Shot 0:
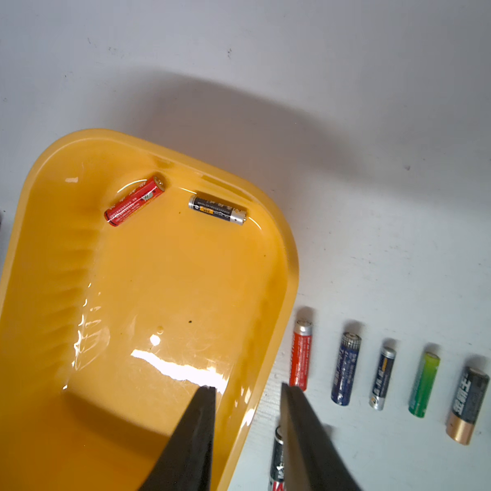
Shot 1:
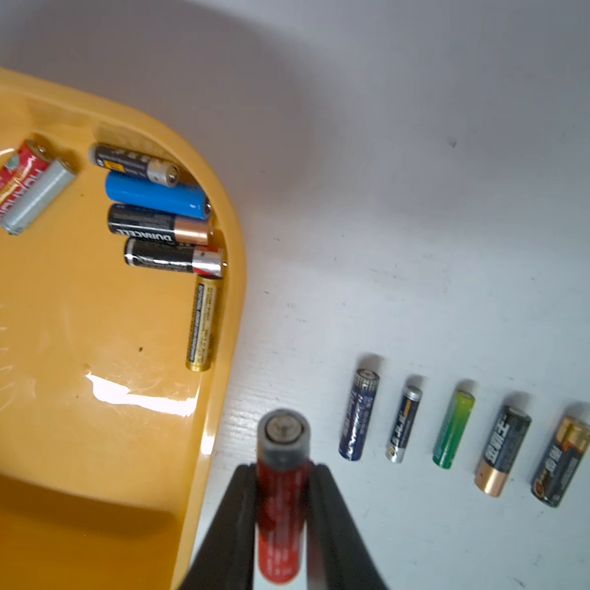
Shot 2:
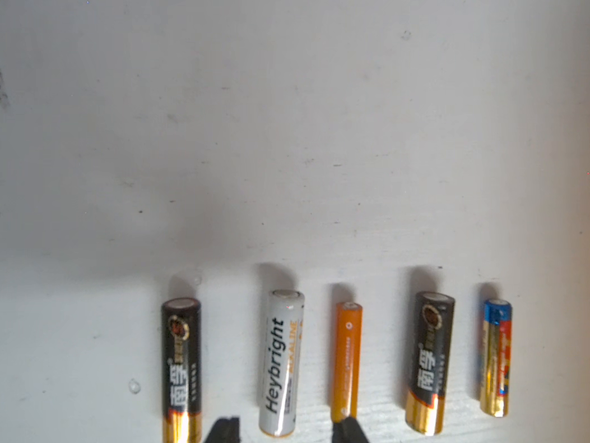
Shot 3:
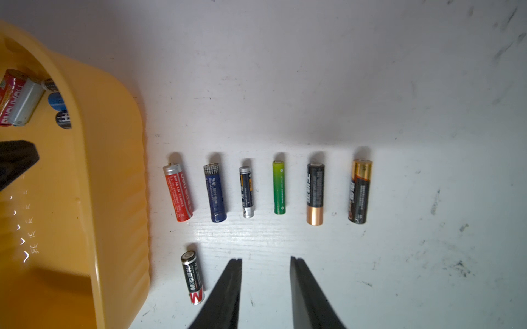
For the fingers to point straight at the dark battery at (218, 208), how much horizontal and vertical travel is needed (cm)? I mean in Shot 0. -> left by 2 cm / up by 2 cm
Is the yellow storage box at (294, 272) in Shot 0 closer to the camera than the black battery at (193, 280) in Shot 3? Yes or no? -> yes
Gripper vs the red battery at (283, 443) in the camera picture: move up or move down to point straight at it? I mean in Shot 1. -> up
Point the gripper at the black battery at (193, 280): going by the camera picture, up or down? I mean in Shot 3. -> down
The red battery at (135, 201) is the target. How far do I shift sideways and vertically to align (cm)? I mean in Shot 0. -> left by 8 cm / up by 2 cm
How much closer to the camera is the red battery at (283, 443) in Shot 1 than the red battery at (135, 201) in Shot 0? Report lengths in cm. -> 12 cm
